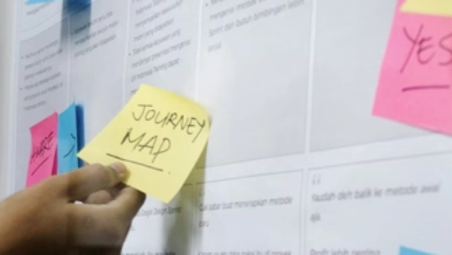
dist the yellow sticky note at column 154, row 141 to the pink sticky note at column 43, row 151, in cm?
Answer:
18.0 centimeters or so.
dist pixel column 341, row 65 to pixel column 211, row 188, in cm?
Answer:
12.1 centimeters or so.
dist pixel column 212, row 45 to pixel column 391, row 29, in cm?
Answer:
14.0 centimeters or so.
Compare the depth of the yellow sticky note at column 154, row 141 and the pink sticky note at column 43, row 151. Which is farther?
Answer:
The pink sticky note sits farther back.
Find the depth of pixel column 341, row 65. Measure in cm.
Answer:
Looks like 44.8 centimeters.
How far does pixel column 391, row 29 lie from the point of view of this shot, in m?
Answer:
I'd estimate 0.429 meters.
